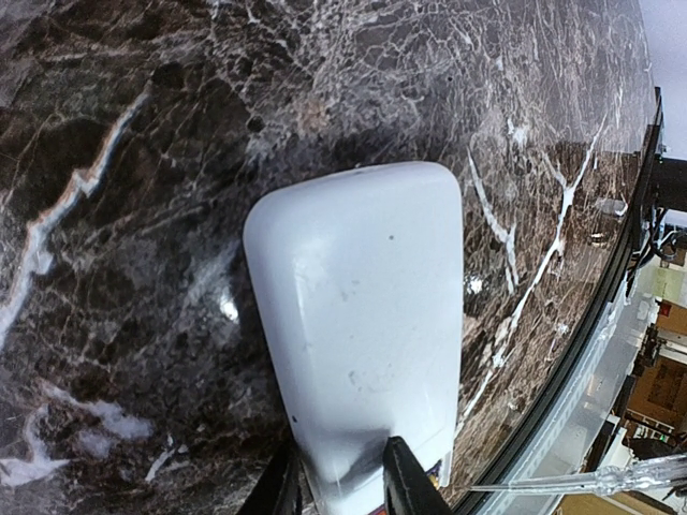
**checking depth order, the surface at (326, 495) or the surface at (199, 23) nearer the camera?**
surface at (199, 23)

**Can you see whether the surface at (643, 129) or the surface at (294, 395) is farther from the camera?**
surface at (643, 129)

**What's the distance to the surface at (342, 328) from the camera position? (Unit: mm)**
73

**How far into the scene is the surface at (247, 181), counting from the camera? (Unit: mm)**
74

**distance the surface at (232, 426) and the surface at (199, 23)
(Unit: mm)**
92

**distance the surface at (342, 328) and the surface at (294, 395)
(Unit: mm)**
18

